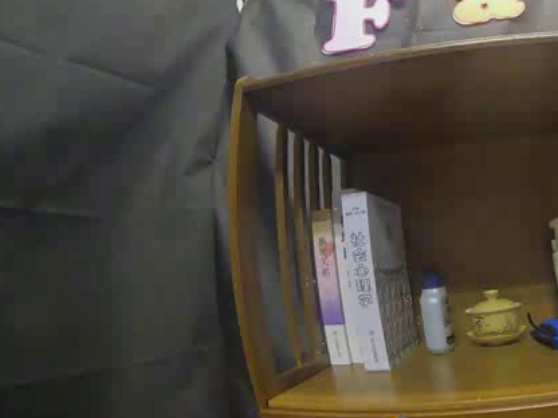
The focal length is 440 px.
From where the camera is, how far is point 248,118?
0.49 metres

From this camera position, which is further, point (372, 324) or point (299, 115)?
point (299, 115)

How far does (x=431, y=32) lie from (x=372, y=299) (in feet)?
3.83

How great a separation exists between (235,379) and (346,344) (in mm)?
539

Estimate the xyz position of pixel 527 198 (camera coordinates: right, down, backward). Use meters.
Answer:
(0.387, -0.022, -0.609)

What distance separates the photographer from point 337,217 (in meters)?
0.57

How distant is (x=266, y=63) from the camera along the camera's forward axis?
4.607ft

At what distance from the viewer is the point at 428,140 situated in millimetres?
656

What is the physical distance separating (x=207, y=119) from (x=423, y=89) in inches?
33.77

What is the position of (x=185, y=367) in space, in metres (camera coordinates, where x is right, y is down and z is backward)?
(-0.246, 0.379, -0.925)

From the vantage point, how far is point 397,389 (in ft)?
1.30

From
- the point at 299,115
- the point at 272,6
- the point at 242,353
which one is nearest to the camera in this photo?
the point at 299,115

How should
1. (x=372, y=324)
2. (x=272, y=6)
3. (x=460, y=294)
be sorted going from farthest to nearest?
(x=272, y=6) > (x=460, y=294) > (x=372, y=324)

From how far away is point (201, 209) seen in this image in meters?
1.10

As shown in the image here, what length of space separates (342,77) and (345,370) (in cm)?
39.1

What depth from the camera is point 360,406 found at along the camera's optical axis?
366mm

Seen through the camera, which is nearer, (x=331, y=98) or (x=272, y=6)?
(x=331, y=98)

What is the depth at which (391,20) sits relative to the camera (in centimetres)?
135.1

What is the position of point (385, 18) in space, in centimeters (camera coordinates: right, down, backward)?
(28.9, -74.5, -135.3)

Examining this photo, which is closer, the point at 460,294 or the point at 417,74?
the point at 417,74

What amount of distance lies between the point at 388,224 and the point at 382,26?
1072mm

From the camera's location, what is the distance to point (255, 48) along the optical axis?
4.691 feet

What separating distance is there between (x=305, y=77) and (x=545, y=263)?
0.48 meters
